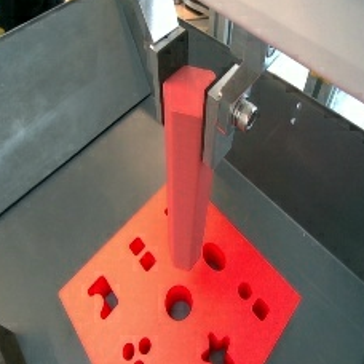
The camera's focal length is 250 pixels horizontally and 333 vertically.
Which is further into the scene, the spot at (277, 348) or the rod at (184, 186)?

The spot at (277, 348) is the more distant one.

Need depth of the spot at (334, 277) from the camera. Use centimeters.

It's roughly 37.9 cm from the lens.

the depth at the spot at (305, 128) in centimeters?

About 34.6 cm.

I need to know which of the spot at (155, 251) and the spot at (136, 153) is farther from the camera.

The spot at (136, 153) is deeper.

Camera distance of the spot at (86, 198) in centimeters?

Maybe 46.1 cm.

